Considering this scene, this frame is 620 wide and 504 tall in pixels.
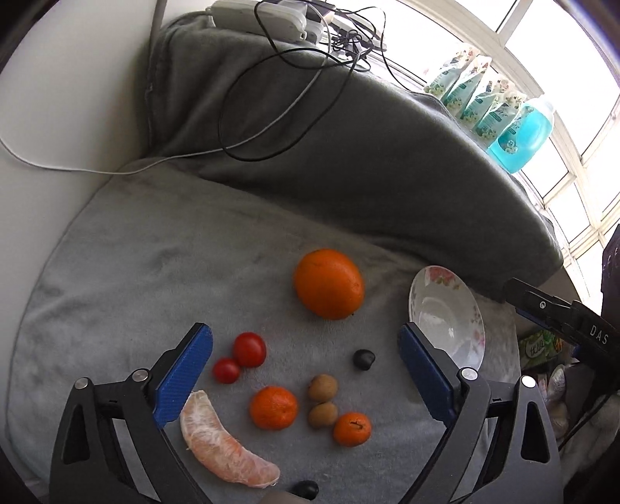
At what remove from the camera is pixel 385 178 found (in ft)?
1.009

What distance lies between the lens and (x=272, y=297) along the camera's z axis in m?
0.238

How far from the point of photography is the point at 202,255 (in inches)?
9.09

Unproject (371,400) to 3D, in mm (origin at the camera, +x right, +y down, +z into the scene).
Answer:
(69, 150, 213)

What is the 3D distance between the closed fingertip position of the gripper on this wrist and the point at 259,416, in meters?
0.102

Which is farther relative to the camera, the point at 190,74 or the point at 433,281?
the point at 433,281

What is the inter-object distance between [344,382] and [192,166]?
326 millimetres

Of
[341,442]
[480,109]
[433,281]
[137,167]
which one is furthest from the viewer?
[480,109]

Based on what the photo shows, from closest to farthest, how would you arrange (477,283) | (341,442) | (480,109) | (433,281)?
(341,442) → (433,281) → (477,283) → (480,109)

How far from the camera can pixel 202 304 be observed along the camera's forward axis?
0.679 feet

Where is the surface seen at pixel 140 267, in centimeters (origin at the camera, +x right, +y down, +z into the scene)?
(-16.5, 1.0, 19.7)

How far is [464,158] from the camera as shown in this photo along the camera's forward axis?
9.93 inches

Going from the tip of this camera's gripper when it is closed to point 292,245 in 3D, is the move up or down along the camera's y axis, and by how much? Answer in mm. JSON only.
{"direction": "up", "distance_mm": 50}

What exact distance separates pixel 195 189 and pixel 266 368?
22.3 centimetres

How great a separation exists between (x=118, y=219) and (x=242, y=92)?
0.210 m

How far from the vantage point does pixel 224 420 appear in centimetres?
15.9

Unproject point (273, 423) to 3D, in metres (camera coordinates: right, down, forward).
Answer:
(-0.026, 0.132, 0.156)

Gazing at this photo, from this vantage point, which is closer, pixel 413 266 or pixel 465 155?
pixel 465 155

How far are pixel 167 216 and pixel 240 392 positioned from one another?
7.91 inches

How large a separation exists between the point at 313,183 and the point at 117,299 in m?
0.283

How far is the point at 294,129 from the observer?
0.275 meters

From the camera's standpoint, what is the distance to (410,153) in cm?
26.8

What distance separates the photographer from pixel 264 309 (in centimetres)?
22.9

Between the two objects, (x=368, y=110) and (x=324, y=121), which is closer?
(x=368, y=110)

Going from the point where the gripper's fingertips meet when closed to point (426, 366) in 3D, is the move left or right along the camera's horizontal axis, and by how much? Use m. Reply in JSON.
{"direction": "right", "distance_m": 0.046}

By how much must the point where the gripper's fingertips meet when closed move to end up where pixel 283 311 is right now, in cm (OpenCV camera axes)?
(-2.2, 1.9, 10.4)

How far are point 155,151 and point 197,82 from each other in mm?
143
